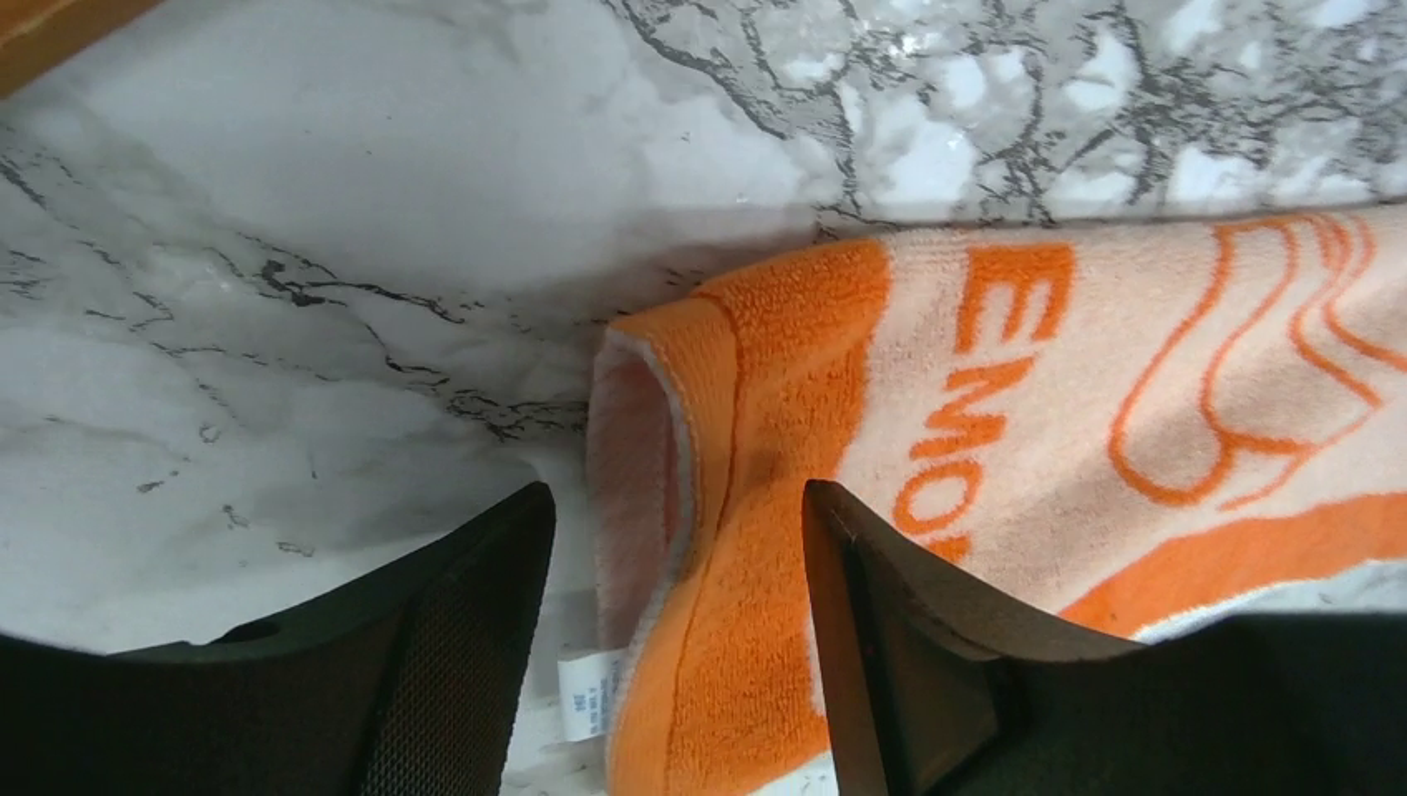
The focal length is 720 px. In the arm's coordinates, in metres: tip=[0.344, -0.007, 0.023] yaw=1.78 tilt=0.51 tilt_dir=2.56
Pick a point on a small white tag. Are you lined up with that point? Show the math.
Small white tag: pixel (588, 672)
Where the gripper would land: (675, 496)
Offset right in the image ≈ -0.021 m
Offset up in the image ≈ -0.059 m
Image right, in the arm's axes = (cos(yaw), sin(yaw)) = (cos(1.78), sin(1.78)) = (-0.208, 0.978)
Image up, in the arm's axes = (-sin(yaw), cos(yaw)) = (-0.978, -0.208)
Move = offset right × image right + offset up × image up = -0.021 × (-0.208, 0.978) + (-0.059) × (-0.978, -0.208) = (0.062, -0.008) m
Goal = tip + move = (0.344, -0.007) + (0.062, -0.008) = (0.406, -0.015) m
Length of the move = √(0.062² + (-0.008)²) = 0.063 m
Lined up (within 0.02 m)? 0.063 ≥ 0.02, so no
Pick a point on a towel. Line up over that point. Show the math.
Towel: pixel (1100, 402)
Where the gripper would land: (675, 496)
Offset right in the image ≈ 0.122 m
Offset up in the image ≈ -0.004 m
Image right, in the arm's axes = (cos(yaw), sin(yaw)) = (cos(1.78), sin(1.78)) = (-0.208, 0.978)
Image up, in the arm's axes = (-sin(yaw), cos(yaw)) = (-0.978, -0.208)
Move = offset right × image right + offset up × image up = 0.122 × (-0.208, 0.978) + (-0.004) × (-0.978, -0.208) = (-0.021, 0.120) m
Goal = tip + move = (0.344, -0.007) + (-0.021, 0.120) = (0.323, 0.113) m
Length of the move = √((-0.021)² + 0.120²) = 0.122 m
Already lined up (within 0.02 m)? 0.122 ≥ 0.02, so no
